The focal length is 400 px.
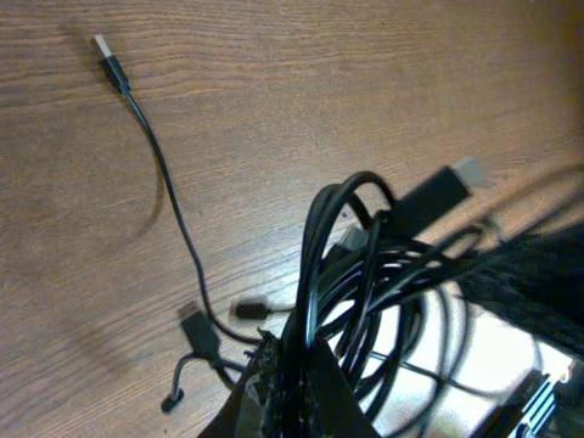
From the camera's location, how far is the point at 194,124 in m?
0.29

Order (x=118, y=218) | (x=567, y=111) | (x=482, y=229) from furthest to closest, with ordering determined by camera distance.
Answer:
(x=567, y=111)
(x=482, y=229)
(x=118, y=218)

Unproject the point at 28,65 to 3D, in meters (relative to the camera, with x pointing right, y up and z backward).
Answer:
(-0.152, 0.089, -0.229)

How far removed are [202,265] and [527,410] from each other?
536 millimetres

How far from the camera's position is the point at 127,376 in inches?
10.32

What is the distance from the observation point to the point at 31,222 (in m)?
0.23

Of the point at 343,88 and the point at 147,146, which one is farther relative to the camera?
the point at 343,88

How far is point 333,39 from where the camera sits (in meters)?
0.36

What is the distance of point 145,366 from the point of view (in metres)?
0.27

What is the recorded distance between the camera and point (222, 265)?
30.0cm

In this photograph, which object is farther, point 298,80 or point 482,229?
point 482,229

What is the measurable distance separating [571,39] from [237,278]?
0.74m

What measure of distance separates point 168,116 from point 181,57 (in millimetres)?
44

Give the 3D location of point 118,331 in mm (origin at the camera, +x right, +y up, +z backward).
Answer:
(-113, -73, -259)

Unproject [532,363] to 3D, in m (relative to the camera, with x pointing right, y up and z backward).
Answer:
(0.376, -0.225, -0.602)

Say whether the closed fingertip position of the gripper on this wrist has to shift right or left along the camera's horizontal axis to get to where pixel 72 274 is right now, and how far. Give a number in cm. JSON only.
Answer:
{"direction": "left", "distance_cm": 13.6}

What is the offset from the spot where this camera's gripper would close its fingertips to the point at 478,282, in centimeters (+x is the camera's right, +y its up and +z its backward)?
(6.3, 1.2, -4.0)

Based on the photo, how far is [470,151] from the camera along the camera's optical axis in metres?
0.49

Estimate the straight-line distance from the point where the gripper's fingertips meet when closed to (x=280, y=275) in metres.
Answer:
0.24

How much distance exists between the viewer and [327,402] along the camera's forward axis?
0.07 meters

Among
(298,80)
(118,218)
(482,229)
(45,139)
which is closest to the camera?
(45,139)

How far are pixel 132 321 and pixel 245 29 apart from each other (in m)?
0.23

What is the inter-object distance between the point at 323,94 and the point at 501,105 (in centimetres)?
32.2

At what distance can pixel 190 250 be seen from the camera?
28.6 centimetres

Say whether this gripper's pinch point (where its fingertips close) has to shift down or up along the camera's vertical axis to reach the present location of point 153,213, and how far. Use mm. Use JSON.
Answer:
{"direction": "up", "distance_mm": 38}

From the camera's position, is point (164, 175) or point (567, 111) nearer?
point (164, 175)

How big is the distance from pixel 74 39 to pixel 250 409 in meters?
0.26
